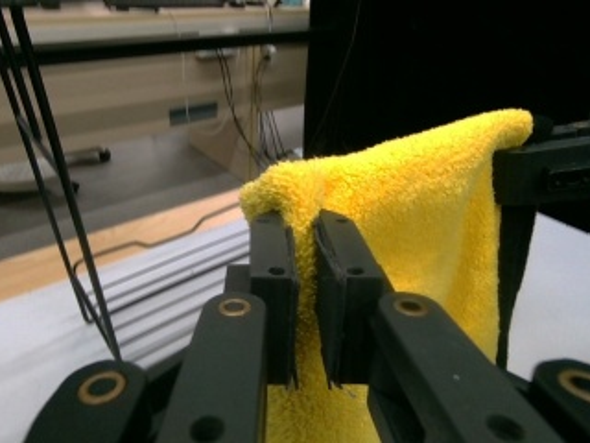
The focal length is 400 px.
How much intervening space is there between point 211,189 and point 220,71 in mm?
528

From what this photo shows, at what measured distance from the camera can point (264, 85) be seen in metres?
1.693

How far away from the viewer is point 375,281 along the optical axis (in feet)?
0.254

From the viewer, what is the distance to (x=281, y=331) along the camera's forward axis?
79 millimetres

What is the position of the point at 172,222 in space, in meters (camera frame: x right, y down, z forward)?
(-0.165, 0.001, 0.525)

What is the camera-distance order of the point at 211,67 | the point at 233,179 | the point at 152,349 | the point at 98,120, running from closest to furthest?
the point at 152,349, the point at 98,120, the point at 211,67, the point at 233,179

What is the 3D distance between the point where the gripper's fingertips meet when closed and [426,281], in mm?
62

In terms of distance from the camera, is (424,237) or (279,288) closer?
(279,288)

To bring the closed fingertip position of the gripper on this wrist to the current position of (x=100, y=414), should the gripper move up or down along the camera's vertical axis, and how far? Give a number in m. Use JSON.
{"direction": "down", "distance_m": 0.017}

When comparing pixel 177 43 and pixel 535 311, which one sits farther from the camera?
pixel 177 43

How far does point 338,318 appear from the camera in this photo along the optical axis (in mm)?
79

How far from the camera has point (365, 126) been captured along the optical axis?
5.388ft

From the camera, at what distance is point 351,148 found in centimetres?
165.9

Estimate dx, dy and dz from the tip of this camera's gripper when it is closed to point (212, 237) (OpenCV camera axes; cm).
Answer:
(-9.8, 1.1, 36.0)

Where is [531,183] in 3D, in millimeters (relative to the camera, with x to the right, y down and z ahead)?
(95, -15, 170)

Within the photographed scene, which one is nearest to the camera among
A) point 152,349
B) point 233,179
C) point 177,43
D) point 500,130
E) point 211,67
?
point 500,130

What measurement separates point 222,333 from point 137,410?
17 mm

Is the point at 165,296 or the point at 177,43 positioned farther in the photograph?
the point at 177,43

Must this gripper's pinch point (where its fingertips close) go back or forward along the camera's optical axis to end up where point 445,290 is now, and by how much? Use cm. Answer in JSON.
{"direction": "forward", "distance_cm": 5.7}

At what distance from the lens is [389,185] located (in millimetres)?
126

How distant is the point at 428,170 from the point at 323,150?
59.44 inches

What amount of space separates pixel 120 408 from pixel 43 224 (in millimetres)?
1710

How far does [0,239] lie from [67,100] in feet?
1.928

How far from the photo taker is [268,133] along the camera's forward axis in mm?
1889

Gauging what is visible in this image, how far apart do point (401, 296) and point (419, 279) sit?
0.077m

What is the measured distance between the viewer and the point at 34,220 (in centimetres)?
147.6

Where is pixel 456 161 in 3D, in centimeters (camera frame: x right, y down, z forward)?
(5.8, -2.2, 14.9)
